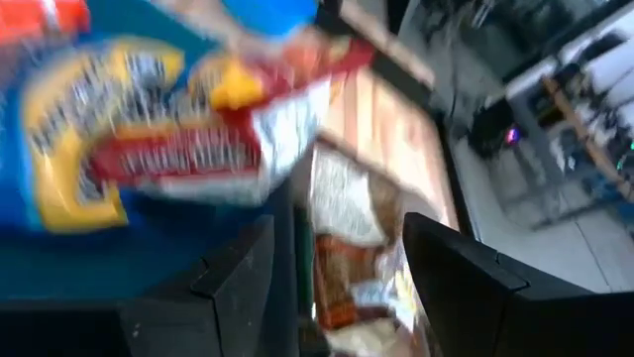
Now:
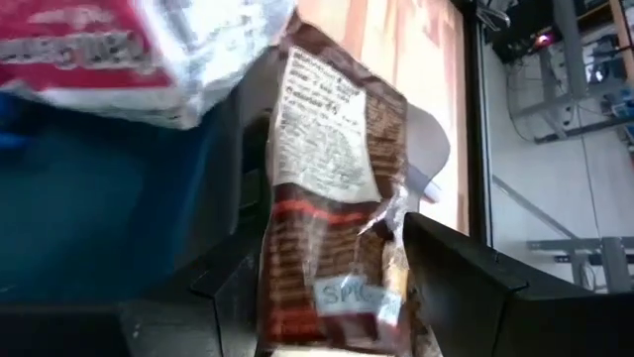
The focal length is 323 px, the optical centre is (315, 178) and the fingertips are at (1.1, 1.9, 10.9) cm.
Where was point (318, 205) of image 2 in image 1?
[345, 246]
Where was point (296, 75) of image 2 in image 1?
[319, 167]
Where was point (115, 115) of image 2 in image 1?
[207, 201]
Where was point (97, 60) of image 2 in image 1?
[207, 164]
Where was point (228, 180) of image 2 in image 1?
[286, 236]
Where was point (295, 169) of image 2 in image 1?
[327, 224]
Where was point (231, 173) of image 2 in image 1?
[287, 230]
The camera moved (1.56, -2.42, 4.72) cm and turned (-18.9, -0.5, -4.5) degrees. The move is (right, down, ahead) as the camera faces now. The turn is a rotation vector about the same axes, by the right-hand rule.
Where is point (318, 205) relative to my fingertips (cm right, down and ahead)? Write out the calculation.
Match in image 1: (345, 246)
Lens distortion: small
Corrected for the turn = (345, 246) rotated by (18.9, 0.5, 4.5) degrees = (346, 141)
Shift in y = 141 - 205 = -64 px
Pixels from centre = 141 - 178 = -37 px
Depth = (focal length * move down - pixels from centre * move ahead) / shift = (323 * (-2.42) - (-37) * 4.72) / (-64) = (-781.66 - (-174.64)) / (-64) = -607.02 / (-64) = 9.5 cm
Right of the camera = (x - centre x) * depth / focal length = (318 - 315) * 9.5 / 323 = 0.1 cm
Down from the camera = (y - centre y) * depth / focal length = (205 - 178) * 9.5 / 323 = 0.8 cm
From the fingertips = (right, down, depth) - fingertips = (0.1, 0.8, 9.5) - (1.1, 1.9, 10.9) = (-1.0, -1.1, -1.4) cm
Between the fingers? maybe
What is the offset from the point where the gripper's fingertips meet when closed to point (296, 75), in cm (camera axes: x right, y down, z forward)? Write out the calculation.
Match in image 1: (319, 167)
Lens distortion: small
Corrected for the turn = (319, 167) rotated by (18.9, 0.5, 4.5) degrees = (328, 56)
Shift in x = 328 - 296 = 32 px
Pixels from centre = 328 - 315 = 13 px
Depth = (focal length * move right - pixels from centre * move ahead) / shift = (323 * 1.56 - 13 * 4.72) / 32 = (503.88 - 61.36) / 32 = 442.52 / 32 = 13.8 cm
Right of the camera = (x - centre x) * depth / focal length = (296 - 315) * 13.8 / 323 = -0.8 cm
Down from the camera = (y - centre y) * depth / focal length = (75 - 178) * 13.8 / 323 = -4.4 cm
From the fingertips = (right, down, depth) - fingertips = (-0.8, -4.4, 13.8) - (1.1, 1.9, 10.9) = (-1.9, -6.3, 2.9) cm
Between the fingers? no
